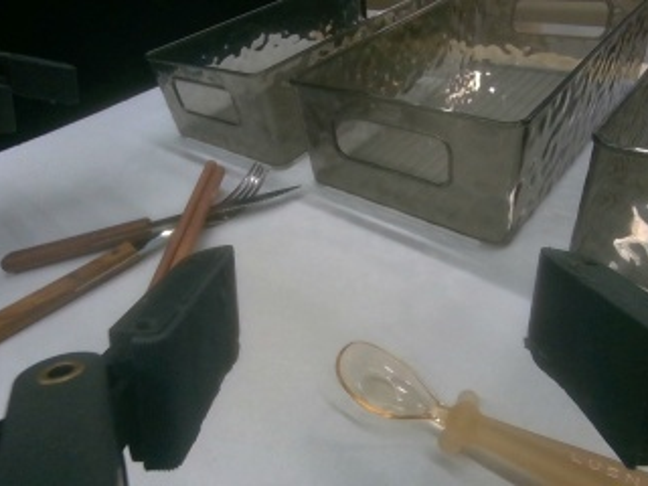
1. what is distance of point (x=519, y=300) to the camera
21.4cm.
2. If I'm looking through this camera, how far away is the spoon @ (x=462, y=420)?
Its depth is about 16.5cm.
3. Is point (x=389, y=35) more in the foreground than point (x=525, y=59)? (Y/N)
Y
4. Of the two, point (x=582, y=456) and point (x=167, y=195), which is closest to the camera?
Point (x=582, y=456) is closer to the camera.
5. In this picture, how far from the camera is point (x=375, y=203)?
It's 29.3cm away.
6. What's the distance to point (x=1, y=268) from the camera position?
Estimated at 31.0cm.
